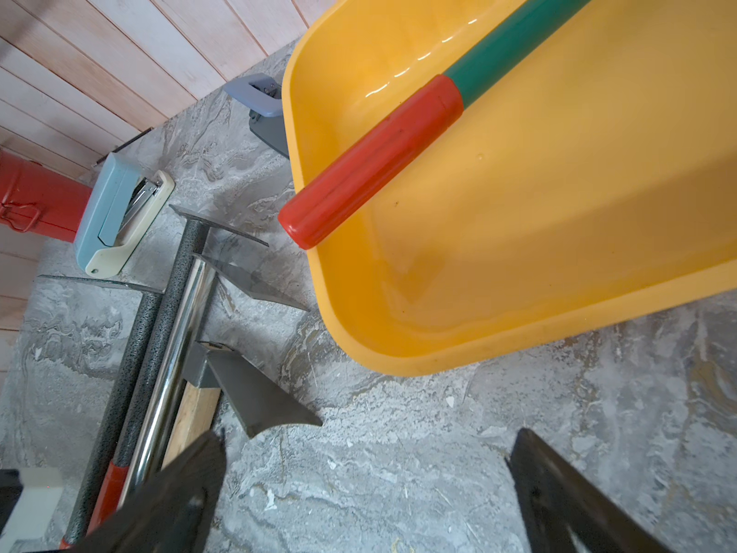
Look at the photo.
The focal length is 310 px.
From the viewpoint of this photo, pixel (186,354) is 28.6 centimeters away.
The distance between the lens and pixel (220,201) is 35.7 centimeters.
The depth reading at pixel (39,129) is 51.6 centimeters.
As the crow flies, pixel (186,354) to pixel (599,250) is 32.9 centimeters.
